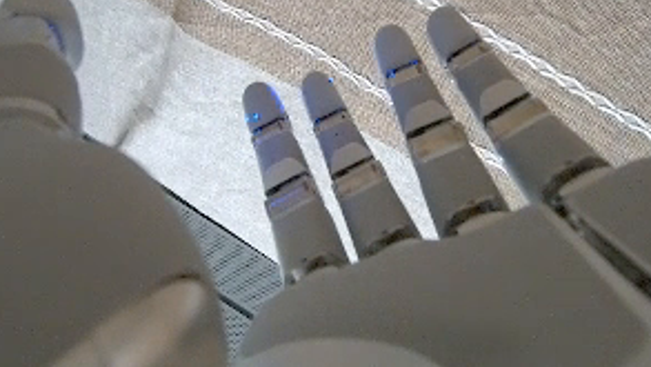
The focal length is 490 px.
What's the camera depth reading for the spot at pixel (247, 199)?
1: 122.6 cm
2: 70.0 cm
-> 2
Who's farther from the camera here, the spot at pixel (369, 25) or the spot at pixel (216, 92)?
1: the spot at pixel (369, 25)
2: the spot at pixel (216, 92)
-> 2
Estimate depth: the spot at pixel (614, 78).
1: 23.5 cm
2: 43.1 cm
3: 12.8 cm
4: 7.0 cm
-> 2
Give me the depth of the spot at pixel (347, 72).
1: 30.2 cm
2: 52.9 cm
-> 2
Please report the distance between the lens and the spot at pixel (314, 56).
1: 110.9 cm
2: 230.2 cm
3: 25.7 cm
4: 53.4 cm
-> 4
